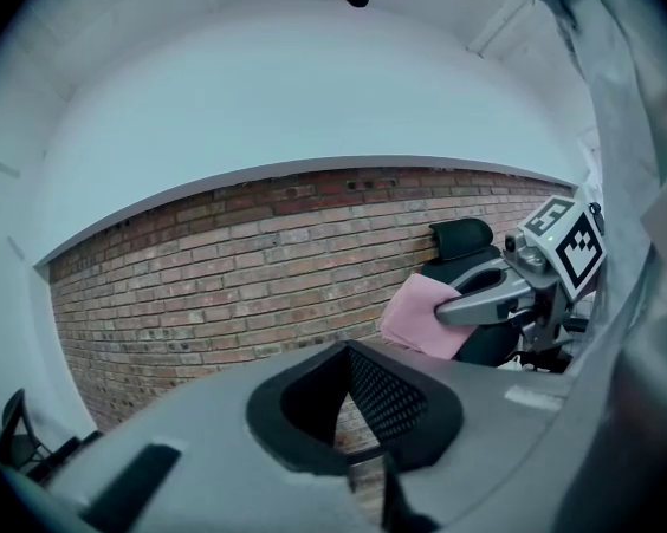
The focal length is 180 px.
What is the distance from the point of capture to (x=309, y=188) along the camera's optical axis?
2.194ft

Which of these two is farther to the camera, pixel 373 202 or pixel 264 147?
pixel 373 202

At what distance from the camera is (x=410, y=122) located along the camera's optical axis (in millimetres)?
576

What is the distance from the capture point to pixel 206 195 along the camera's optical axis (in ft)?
2.017

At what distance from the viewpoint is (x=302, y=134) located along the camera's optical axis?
52.2 cm

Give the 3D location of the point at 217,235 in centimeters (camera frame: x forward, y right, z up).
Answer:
(62.4, -45.5, 11.5)

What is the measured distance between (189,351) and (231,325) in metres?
0.243

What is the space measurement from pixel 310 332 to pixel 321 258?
0.289 meters

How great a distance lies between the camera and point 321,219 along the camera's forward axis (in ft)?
2.214

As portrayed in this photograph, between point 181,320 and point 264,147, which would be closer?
point 264,147

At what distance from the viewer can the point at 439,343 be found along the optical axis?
17.7cm

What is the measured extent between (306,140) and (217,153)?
31.7 centimetres

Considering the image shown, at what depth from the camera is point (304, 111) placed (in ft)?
1.709

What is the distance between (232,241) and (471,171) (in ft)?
4.125

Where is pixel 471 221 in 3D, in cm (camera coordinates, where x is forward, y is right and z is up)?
(64.8, 60.4, 19.2)

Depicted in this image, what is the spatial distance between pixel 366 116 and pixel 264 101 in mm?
399

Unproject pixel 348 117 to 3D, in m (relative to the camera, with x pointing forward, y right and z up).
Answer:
(0.542, 0.051, 0.556)

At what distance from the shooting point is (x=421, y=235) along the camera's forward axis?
0.726 m

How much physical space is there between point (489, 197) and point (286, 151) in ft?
3.606

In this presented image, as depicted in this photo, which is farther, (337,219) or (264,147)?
(337,219)

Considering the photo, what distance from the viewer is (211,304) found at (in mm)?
618
